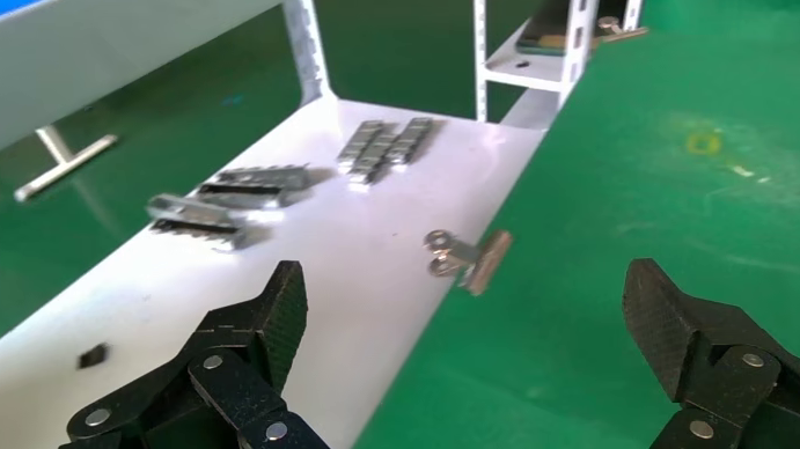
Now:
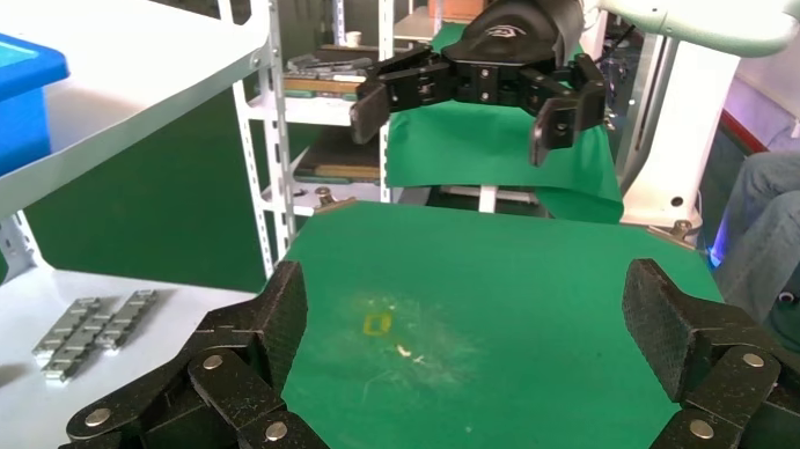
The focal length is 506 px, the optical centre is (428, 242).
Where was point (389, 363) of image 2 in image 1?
[728, 181]
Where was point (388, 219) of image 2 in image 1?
[688, 48]
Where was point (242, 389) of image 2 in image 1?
on the gripper
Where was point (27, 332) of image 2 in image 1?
[329, 144]
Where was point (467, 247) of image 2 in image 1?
out of view
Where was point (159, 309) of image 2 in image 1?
[435, 135]
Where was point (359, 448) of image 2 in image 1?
[712, 252]
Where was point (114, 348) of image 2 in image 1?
[402, 164]
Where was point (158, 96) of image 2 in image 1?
out of view
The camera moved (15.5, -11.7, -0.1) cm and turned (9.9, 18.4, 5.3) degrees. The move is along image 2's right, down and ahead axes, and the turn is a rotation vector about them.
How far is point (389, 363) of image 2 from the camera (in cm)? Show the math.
Same point in image 1: (728, 181)
Lens distortion: small
Corrected for the turn = (728, 181) rotated by (-9.9, -18.4, -5.3) degrees = (534, 254)
Shift in x = 534 - 389 = 145 px
Pixels from centre = 534 - 428 = 106 px
Depth = (focal length * move right - pixels from centre * move ahead) / shift = (506 * 15.5 - 106 * (-0.1)) / 145 = (7843 - (-10.6)) / 145 = 7853.6 / 145 = 54.2 cm
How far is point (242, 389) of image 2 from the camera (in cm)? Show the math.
Same point in image 1: it moves with the camera, so can't triangulate
Depth by eye ≈ 9.9 cm
